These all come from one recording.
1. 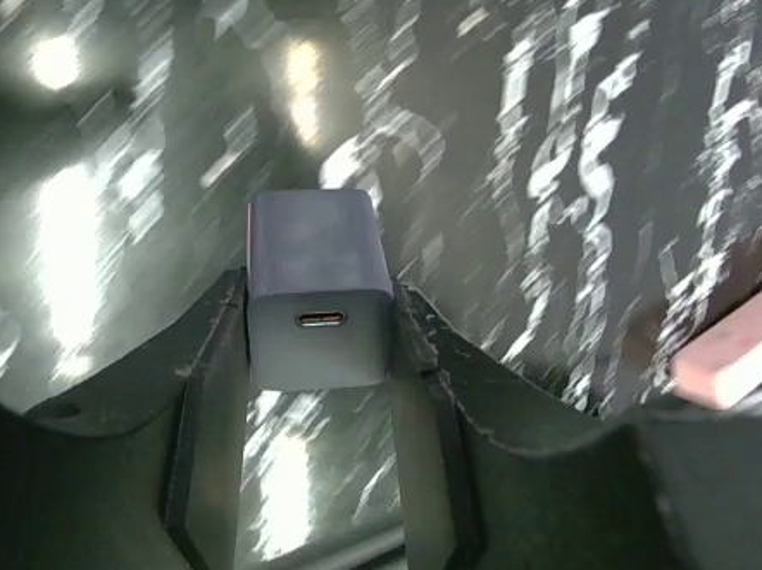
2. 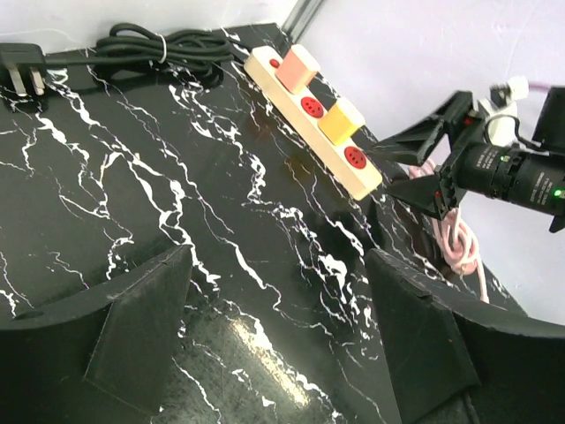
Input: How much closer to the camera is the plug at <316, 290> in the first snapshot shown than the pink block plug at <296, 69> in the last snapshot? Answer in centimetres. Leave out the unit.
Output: 31.3
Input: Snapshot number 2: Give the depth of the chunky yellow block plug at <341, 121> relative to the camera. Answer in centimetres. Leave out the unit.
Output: 42.8
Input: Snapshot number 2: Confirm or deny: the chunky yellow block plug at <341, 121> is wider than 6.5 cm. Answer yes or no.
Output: No.
